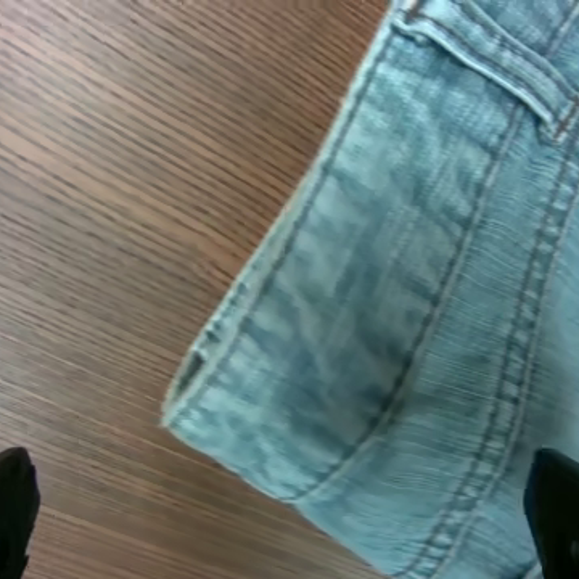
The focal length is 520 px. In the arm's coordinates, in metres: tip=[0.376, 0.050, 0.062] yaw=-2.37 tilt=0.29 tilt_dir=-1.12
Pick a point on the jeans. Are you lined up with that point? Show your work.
Jeans: at (213, 378)
Spot straight below the gripper: (273, 433)
Error right in the image ≈ -0.013 m
Error up in the image ≈ 0.013 m
Image right, in the arm's axes = (cos(yaw), sin(yaw)) = (cos(-2.37), sin(-2.37)) = (-0.717, -0.697)
Image up, in the arm's axes = (-sin(yaw), cos(yaw)) = (0.697, -0.717)
Move = error right × image right + error up × image up = -0.013 × (-0.717, -0.697) + 0.013 × (0.697, -0.717) = (0.018, 0.000) m
New position = tip + move = (0.376, 0.050) + (0.018, 0.000) = (0.394, 0.050) m
Length of the move = √(0.018² + 0.000²) = 0.018 m
Lined up (within 0.02 m)? 0.018 < 0.02, so yes
